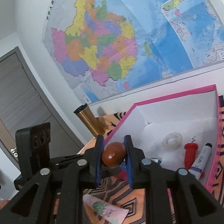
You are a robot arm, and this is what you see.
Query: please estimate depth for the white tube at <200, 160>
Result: 18.5 centimetres
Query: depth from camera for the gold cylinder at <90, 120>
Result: 63.1 centimetres
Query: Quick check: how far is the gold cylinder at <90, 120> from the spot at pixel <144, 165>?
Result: 57.3 centimetres
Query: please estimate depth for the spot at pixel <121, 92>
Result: 52.5 centimetres
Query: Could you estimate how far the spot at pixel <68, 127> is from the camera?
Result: 153.8 centimetres
